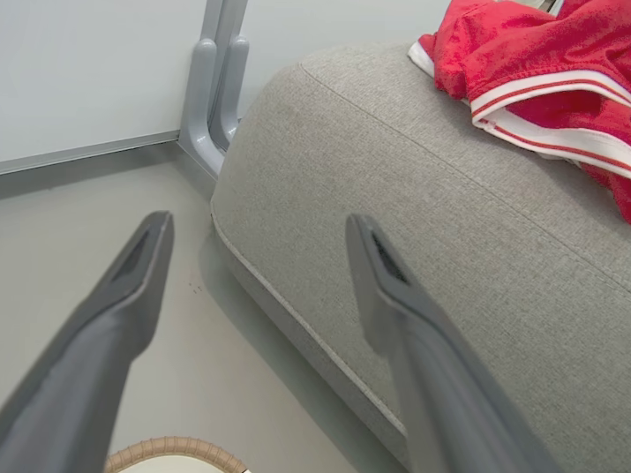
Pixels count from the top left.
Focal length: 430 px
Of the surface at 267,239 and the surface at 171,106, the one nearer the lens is the surface at 267,239.
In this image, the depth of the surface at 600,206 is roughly 33.5 cm.
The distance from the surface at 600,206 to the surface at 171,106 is 56.7 cm.
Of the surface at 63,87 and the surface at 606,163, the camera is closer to the surface at 606,163.
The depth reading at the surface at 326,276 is 41.2 cm.
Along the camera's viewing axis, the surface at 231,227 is 48.6 cm out.
